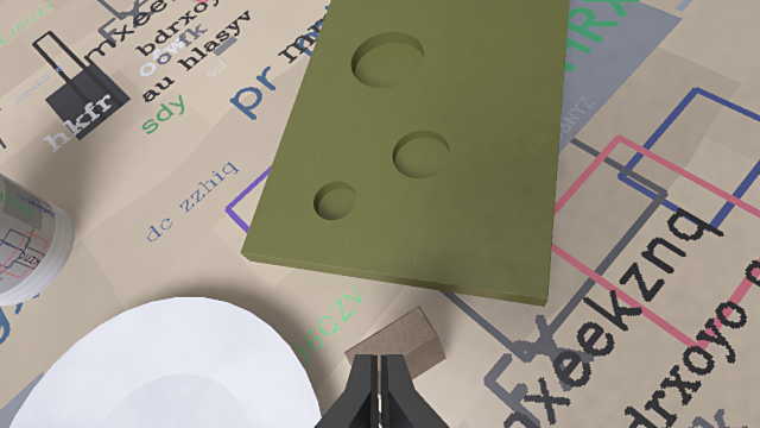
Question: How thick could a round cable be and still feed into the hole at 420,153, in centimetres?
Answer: about 3.1 cm

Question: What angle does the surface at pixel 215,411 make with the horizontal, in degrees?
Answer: about 0°

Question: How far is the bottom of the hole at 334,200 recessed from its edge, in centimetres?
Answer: about 0.8 cm

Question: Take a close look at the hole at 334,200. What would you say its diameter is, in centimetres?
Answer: about 2.4 cm

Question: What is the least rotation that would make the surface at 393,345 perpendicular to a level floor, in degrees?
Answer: about 90°

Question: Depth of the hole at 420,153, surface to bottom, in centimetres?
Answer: about 0.7 cm

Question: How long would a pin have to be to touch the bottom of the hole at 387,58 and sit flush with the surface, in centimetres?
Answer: about 0.9 cm

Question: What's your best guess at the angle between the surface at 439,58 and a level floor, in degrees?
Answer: about 0°

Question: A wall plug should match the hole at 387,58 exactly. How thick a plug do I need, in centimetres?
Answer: about 4.5 cm

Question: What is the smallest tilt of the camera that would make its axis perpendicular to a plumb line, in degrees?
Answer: about 61°

